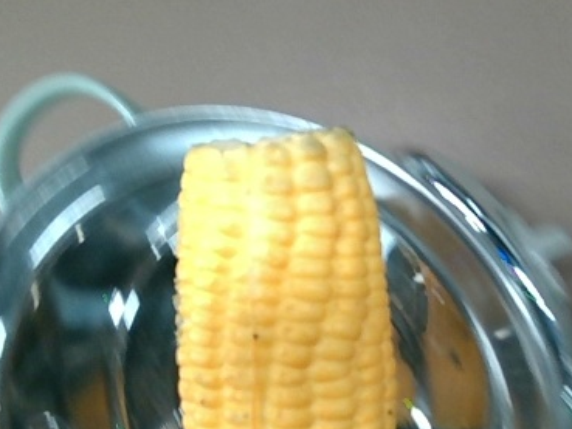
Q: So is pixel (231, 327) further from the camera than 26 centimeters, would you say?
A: No.
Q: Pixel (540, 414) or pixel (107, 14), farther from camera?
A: Pixel (107, 14).
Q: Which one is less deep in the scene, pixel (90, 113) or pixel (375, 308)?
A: Pixel (375, 308).
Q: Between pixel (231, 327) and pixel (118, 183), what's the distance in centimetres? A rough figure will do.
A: 11 centimeters.
